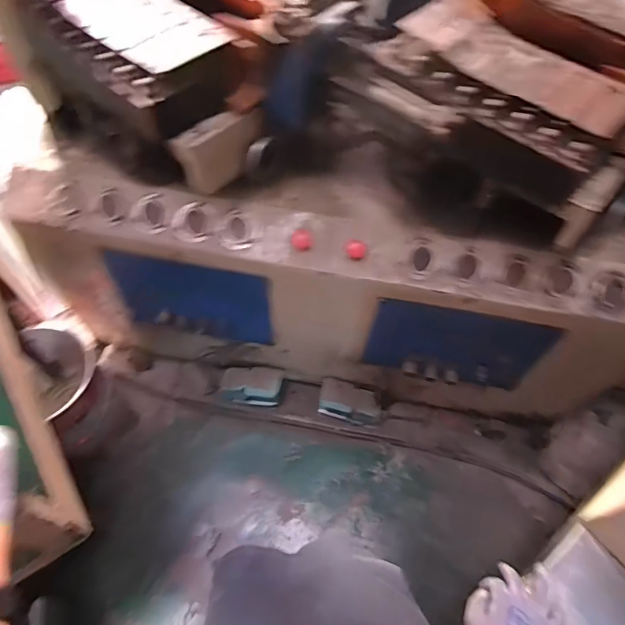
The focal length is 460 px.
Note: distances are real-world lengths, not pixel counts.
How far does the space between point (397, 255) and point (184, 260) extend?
0.486 m

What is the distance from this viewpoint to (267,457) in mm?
1484

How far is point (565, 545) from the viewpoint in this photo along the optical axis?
2.232ft

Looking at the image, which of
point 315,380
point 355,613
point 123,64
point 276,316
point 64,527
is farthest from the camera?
point 315,380

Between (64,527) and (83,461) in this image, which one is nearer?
(64,527)

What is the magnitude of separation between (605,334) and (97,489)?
4.874 ft

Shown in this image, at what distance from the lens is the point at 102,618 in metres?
1.227

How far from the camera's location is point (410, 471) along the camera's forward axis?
4.776 ft

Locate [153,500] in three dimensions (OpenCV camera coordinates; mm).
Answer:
(-486, 575, 1402)

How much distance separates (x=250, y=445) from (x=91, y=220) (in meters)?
0.838

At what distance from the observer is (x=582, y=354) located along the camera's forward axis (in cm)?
122.9

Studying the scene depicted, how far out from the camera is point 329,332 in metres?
1.219

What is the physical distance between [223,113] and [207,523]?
1.146 metres

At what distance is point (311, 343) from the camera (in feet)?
4.127

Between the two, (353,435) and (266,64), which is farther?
(353,435)

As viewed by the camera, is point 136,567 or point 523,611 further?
point 136,567

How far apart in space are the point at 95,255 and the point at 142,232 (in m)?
0.216

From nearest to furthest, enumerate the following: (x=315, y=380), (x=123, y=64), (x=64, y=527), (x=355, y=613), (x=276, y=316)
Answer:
(x=355, y=613)
(x=64, y=527)
(x=123, y=64)
(x=276, y=316)
(x=315, y=380)

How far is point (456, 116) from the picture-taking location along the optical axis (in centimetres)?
75.7

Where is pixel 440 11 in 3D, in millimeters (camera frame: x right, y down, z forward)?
(237, -558, 848)

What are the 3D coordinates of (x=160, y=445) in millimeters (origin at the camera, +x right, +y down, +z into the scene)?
(-486, 426, 1461)

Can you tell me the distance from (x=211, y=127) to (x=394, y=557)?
4.050 feet

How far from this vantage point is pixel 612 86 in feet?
2.591
